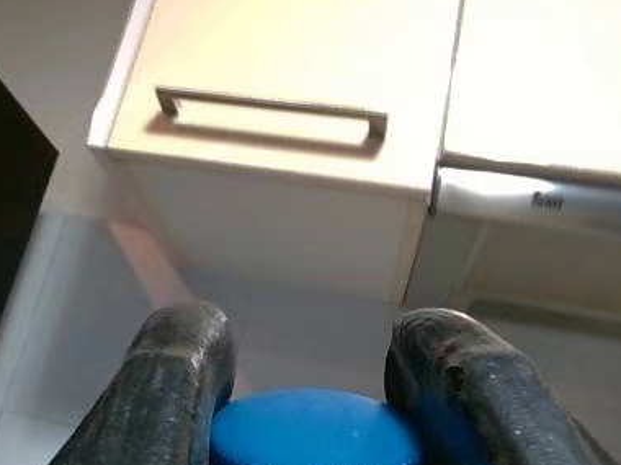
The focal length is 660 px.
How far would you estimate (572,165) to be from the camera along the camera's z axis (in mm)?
501

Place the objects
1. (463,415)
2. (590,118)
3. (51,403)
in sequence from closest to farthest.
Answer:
(463,415)
(590,118)
(51,403)

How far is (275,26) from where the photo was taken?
567mm

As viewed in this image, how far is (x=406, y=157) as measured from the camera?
1.705 ft

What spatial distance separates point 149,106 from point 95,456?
52.2 centimetres

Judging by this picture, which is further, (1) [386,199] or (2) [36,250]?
(2) [36,250]

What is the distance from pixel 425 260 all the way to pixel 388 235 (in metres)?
0.06

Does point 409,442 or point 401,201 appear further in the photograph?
point 401,201

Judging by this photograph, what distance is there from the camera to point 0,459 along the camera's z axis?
2.594 ft

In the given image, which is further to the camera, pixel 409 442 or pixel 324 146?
pixel 324 146

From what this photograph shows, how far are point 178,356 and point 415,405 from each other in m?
0.03

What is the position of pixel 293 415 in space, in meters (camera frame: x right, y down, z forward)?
(-0.002, 0.024, 0.085)

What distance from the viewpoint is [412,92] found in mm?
537

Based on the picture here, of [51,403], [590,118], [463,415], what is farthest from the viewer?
[51,403]

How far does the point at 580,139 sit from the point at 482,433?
487 millimetres

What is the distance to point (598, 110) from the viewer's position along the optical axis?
519mm

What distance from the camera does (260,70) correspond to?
551 millimetres

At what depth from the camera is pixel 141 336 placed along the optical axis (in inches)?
3.21

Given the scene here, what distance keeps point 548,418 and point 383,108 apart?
483 millimetres

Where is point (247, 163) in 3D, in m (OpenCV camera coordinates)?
(-0.051, -0.055, 0.529)

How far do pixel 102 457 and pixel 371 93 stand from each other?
50.2 centimetres

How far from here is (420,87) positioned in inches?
21.20

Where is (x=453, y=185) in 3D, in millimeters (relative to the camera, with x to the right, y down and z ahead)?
(108, -36, 521)
